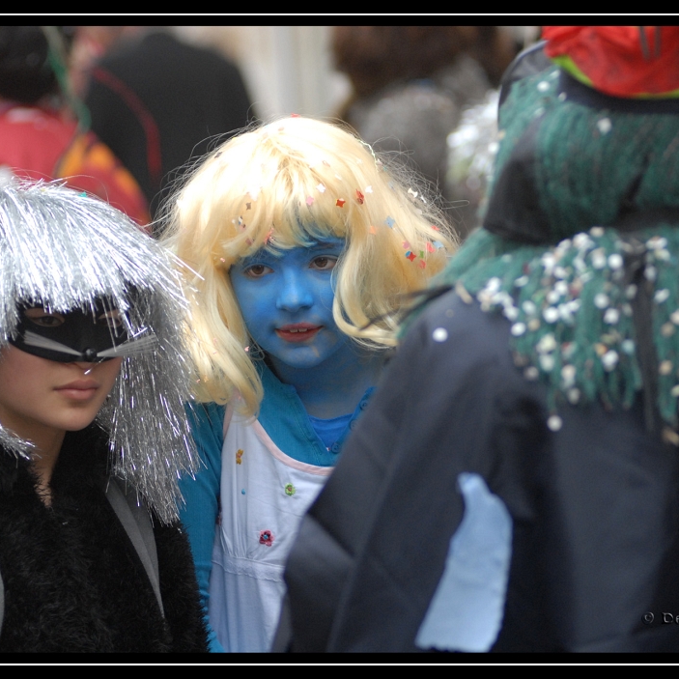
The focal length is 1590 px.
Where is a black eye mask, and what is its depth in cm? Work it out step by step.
Pixel: (70, 334)
Edges: (16, 332), (127, 337)
Size in the image = √((127 − 16)² + (337 − 332)²) = 111 px
Actual size ≈ 11.2 cm
Distance from the camera = focal length × actual size ÷ size in the image = 1590 × 11.2 ÷ 111 = 160.4 cm
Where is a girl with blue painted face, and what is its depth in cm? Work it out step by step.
Pixel: (286, 337)
Edges: (227, 649), (325, 124)
Size in the image = √((325 − 227)² + (649 − 124)²) = 534 px
Actual size ≈ 62.5 cm
Distance from the camera = focal length × actual size ÷ size in the image = 1590 × 62.5 ÷ 534 = 186.1 cm
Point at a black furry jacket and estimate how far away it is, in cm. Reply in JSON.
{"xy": [59, 558], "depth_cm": 160.7}
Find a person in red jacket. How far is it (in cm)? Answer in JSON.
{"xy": [7, 140], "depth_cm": 277.1}
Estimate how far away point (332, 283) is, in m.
1.83
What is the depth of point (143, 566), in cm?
167.6
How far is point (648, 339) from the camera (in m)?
1.35
